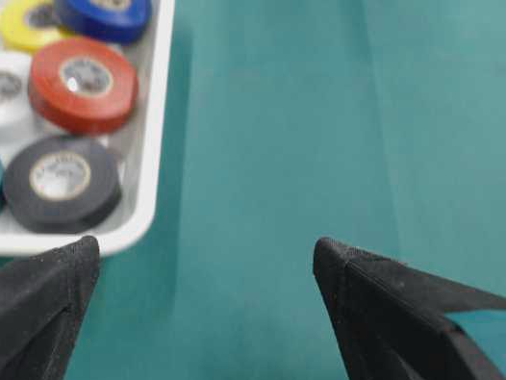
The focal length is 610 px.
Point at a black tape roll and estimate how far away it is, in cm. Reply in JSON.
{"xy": [62, 188], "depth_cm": 39.7}
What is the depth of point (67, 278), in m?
0.138
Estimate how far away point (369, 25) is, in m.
0.492
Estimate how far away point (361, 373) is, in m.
0.133
